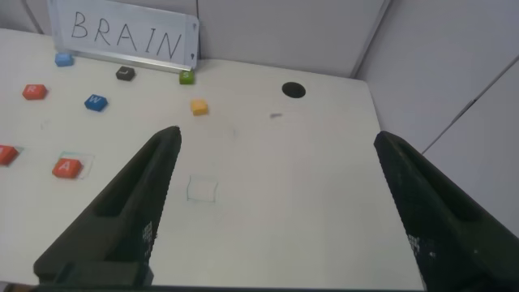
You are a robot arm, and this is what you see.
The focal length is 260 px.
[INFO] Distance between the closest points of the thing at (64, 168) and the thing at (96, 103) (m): 0.13
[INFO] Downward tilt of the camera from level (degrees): 52
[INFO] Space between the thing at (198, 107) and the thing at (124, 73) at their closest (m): 0.16
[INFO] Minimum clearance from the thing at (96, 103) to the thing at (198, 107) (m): 0.17
